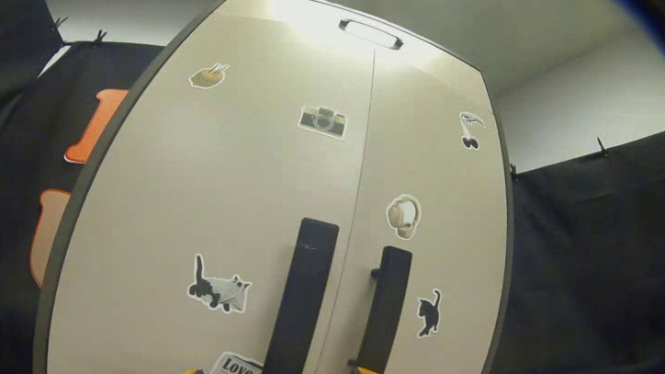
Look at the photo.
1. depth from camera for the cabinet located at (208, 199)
23.3 centimetres.
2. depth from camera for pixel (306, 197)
26.3 centimetres.
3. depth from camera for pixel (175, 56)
28.9 centimetres.
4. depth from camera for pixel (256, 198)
24.8 centimetres.
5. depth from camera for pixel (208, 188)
23.7 centimetres.
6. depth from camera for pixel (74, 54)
66.0 centimetres.
